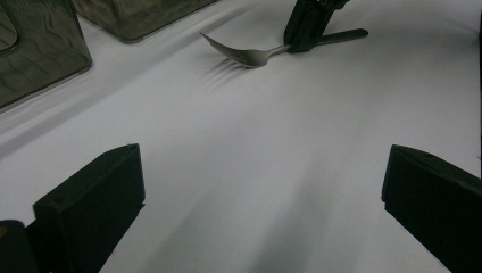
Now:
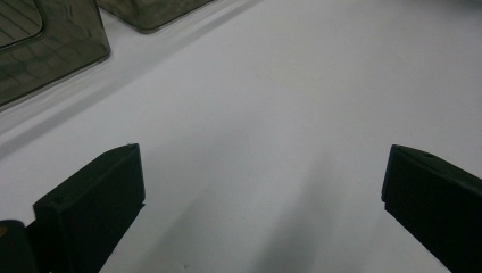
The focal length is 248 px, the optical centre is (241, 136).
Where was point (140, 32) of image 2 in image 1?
[123, 42]
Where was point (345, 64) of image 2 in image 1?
[327, 72]
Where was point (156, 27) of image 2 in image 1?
[139, 37]
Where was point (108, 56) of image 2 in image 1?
[89, 67]
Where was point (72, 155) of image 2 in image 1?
[50, 169]
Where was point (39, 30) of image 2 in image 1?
[15, 41]
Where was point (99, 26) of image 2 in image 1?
[79, 37]
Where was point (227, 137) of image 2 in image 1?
[211, 146]
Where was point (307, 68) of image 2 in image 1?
[291, 77]
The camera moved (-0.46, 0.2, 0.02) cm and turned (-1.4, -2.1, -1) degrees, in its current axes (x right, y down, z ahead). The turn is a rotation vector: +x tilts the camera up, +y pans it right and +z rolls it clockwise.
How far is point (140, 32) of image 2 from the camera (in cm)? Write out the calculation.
Match in image 1: (123, 42)
Lens distortion: small
With the camera's turn undone = (123, 42) rotated by (1.4, 2.1, 1) degrees = (135, 35)
Disparity in x = 135 - 140 = -5 px, too small to triangulate
Estimated depth ≈ 20.6 cm
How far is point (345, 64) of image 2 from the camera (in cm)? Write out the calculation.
Match in image 1: (327, 72)
Lens distortion: small
With the camera's turn undone = (327, 72) rotated by (1.4, 2.1, 1) degrees = (339, 66)
Disparity in x = 339 - 345 = -6 px, too small to triangulate
Estimated depth ≈ 21.6 cm
